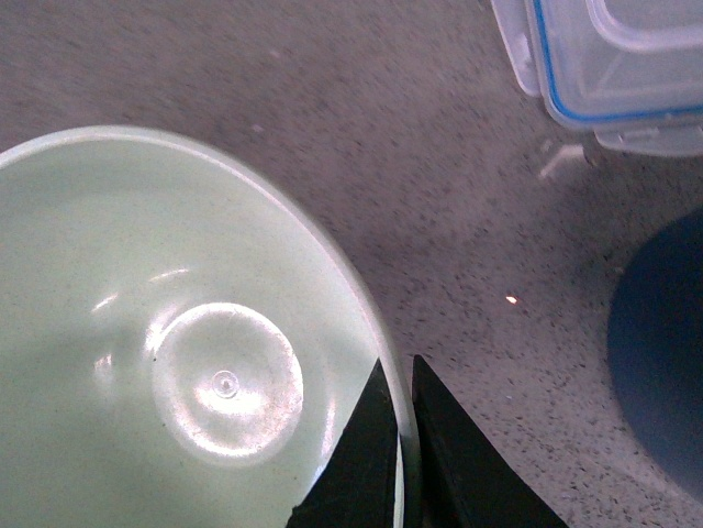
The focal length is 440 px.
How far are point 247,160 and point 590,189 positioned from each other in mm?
190

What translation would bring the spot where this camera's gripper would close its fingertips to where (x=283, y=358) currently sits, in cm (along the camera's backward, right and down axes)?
(-4.3, -3.0, 0.7)

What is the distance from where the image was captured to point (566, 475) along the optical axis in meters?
0.21

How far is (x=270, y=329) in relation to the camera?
0.14 m

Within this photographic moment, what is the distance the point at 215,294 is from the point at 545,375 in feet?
0.54

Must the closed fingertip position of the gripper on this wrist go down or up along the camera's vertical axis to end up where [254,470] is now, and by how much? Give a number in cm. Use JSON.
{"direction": "down", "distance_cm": 4.3}

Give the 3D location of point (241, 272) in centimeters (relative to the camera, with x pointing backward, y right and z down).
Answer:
(-13.7, -3.5, 0.1)

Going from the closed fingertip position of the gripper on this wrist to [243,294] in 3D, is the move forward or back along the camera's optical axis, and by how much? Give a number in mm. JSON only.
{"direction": "forward", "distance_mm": 41}

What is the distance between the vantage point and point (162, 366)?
0.490 feet

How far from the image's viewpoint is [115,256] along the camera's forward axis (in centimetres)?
13.7

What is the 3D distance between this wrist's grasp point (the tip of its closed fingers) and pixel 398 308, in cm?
13.0

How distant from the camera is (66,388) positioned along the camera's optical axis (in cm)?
14.2

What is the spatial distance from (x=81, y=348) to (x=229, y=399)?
51 mm

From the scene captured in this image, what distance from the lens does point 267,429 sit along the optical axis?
0.14 metres

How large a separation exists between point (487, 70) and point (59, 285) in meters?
0.24

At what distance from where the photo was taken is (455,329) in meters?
0.22

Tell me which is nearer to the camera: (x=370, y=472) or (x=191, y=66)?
(x=370, y=472)

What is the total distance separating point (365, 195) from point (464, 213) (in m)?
0.06

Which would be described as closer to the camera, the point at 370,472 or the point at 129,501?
the point at 370,472

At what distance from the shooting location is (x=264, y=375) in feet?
0.47

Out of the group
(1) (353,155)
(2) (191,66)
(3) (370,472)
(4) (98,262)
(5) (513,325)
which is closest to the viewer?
(3) (370,472)

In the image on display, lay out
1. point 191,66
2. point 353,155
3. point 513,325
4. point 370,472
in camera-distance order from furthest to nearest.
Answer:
1. point 191,66
2. point 353,155
3. point 513,325
4. point 370,472

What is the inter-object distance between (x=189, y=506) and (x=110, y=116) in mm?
235

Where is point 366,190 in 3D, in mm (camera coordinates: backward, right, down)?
(-244, 8, -44)

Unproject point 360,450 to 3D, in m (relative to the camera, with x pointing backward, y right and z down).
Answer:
(-0.069, 0.001, 0.029)

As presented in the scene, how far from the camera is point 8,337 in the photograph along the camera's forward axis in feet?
0.43

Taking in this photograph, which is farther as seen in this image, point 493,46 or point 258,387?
point 493,46
